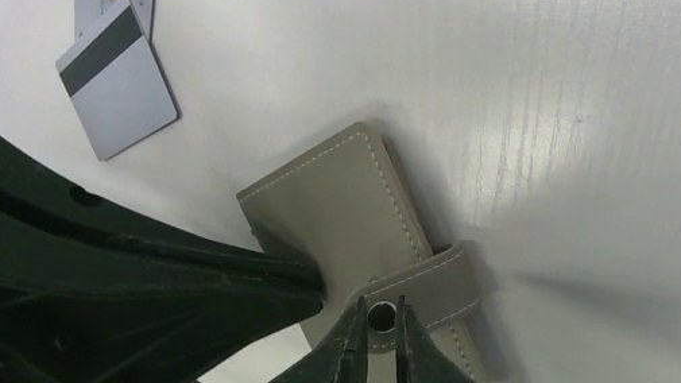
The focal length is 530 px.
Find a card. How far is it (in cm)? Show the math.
Pixel: (109, 73)
Opposite edges: (89, 25), (141, 138)
Size in the image = √((141 - 89)² + (138 - 25)²) = 124 px
Real size ≈ 5.5 cm
Distance = focal length · real size / size in the image = 530 · 5.5 / 124 = 23.5 cm
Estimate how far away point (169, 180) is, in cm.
25.2
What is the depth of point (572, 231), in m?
0.15
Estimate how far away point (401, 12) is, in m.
0.15
